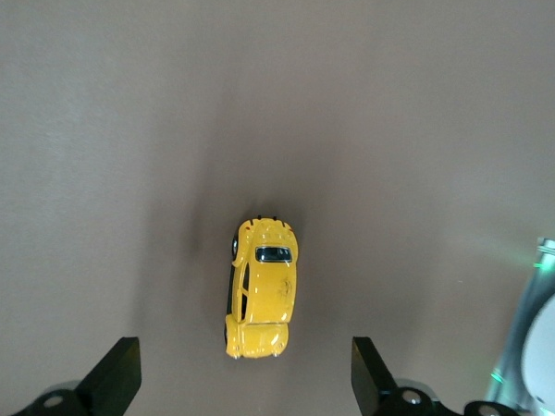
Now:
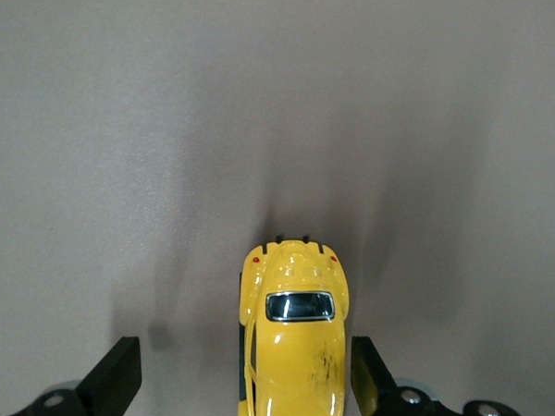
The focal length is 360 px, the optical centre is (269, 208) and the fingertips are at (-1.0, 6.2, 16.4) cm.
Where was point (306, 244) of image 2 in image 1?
[275, 221]
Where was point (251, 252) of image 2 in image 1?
[243, 223]
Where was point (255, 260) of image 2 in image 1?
[247, 228]
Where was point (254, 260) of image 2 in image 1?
[246, 228]
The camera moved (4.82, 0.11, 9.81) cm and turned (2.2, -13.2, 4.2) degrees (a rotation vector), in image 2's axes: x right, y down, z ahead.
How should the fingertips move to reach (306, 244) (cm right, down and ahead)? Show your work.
Match in image 1: (275, 221)
Lens distortion: small
With the camera's turn undone = (275, 221) rotated by (-2.2, 13.2, -4.2) degrees = (361, 232)
Parallax in x = 361 - 306 = 55 px
Pixels from centre = 361 - 269 = 92 px
Depth = (focal length * move right - pixels from centre * move ahead) / parallax = (360 * 4.82 - 92 * 9.81) / 55 = (1735.2 - 902.52) / 55 = 832.68 / 55 = 15.1 cm
Right of the camera = (x - centre x) * depth / focal length = (306 - 269) * 15.1 / 360 = 1.6 cm
Down from the camera = (y - centre y) * depth / focal length = (244 - 208) * 15.1 / 360 = 1.5 cm
From the fingertips = (right, down, depth) - fingertips = (1.6, 1.5, 15.1) - (-1.0, 6.2, 16.4) = (2.6, -4.7, -1.3) cm
If I closed now, would that point be between the fingertips? no
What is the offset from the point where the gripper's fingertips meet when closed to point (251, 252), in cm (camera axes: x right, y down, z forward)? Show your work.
Match in image 1: (243, 223)
Lens distortion: small
With the camera's turn undone = (243, 223) rotated by (-2.2, 13.2, -4.2) degrees = (328, 236)
Parallax in x = 328 - 251 = 77 px
Pixels from centre = 328 - 269 = 59 px
Depth = (focal length * move right - pixels from centre * move ahead) / parallax = (360 * 4.82 - 59 * 9.81) / 77 = (1735.2 - 578.79) / 77 = 1156.41 / 77 = 15.0 cm
Right of the camera = (x - centre x) * depth / focal length = (251 - 269) * 15.0 / 360 = -0.8 cm
Down from the camera = (y - centre y) * depth / focal length = (252 - 208) * 15.0 / 360 = 1.8 cm
From the fingertips = (right, down, depth) - fingertips = (-0.8, 1.8, 15.0) - (-1.0, 6.2, 16.4) = (0.2, -4.4, -1.4) cm
If I closed now, would that point be between the fingertips? no
